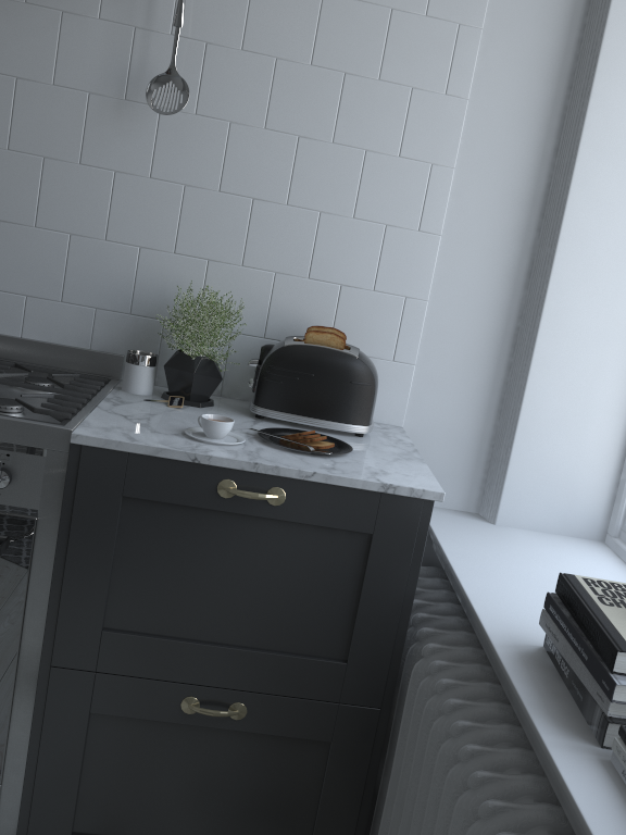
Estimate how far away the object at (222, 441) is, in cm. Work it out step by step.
Opposite edges: (183, 434), (245, 440)
True size ≈ 12.8 cm
Size in the image = sqrt((245 - 183)^2 + (440 - 434)^2) = 62 px
Focal length ≈ 960 px
Distance from the camera = focal length * true size / size in the image = 960 * 12.8 / 62 = 198.2 cm
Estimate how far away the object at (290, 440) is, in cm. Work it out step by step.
Opposite edges: (266, 437), (334, 442)
True size ≈ 14.4 cm
Size in the image = sqrt((334 - 266)^2 + (442 - 437)^2) = 68 px
Distance from the camera = focal length * true size / size in the image = 960 * 14.4 / 68 = 203.3 cm
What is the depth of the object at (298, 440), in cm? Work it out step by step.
Opposite edges: (257, 430), (351, 451)
True size ≈ 20.8 cm
Size in the image = sqrt((351 - 257)^2 + (451 - 430)^2) = 96 px
Distance from the camera = focal length * true size / size in the image = 960 * 20.8 / 96 = 208.0 cm
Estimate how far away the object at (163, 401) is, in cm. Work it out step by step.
Opposite edges: (143, 399), (184, 402)
True size ≈ 9.6 cm
Size in the image = sqrt((184 - 143)^2 + (402 - 399)^2) = 41 px
Distance from the camera = focal length * true size / size in the image = 960 * 9.6 / 41 = 224.8 cm
